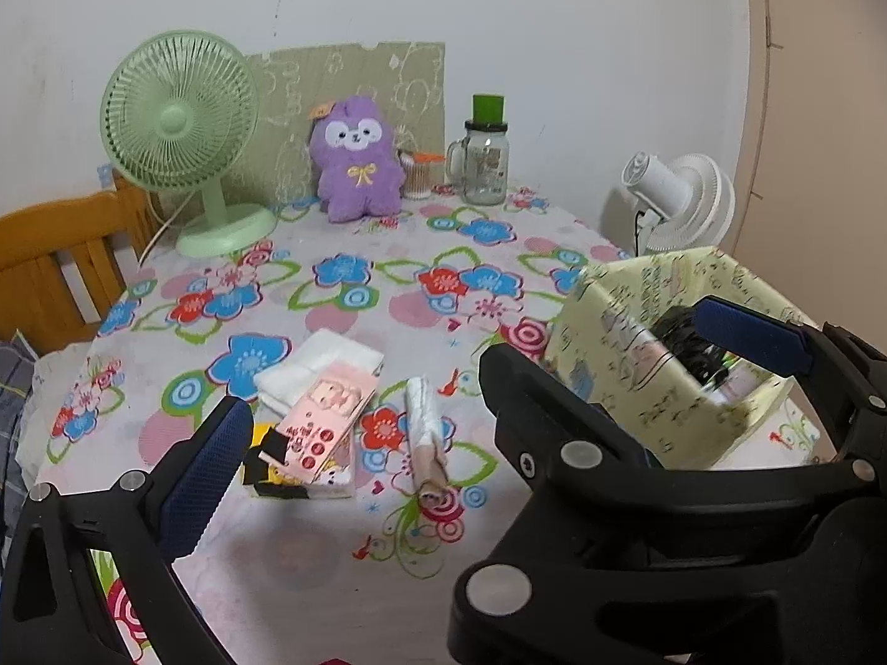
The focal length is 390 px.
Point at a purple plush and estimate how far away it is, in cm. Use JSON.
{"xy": [351, 146], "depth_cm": 55.8}
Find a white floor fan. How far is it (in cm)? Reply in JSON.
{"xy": [687, 197], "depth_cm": 67.2}
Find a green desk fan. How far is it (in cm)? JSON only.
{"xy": [179, 106], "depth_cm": 35.1}
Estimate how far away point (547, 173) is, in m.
0.788
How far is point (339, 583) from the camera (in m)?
0.167
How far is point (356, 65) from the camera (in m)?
0.583
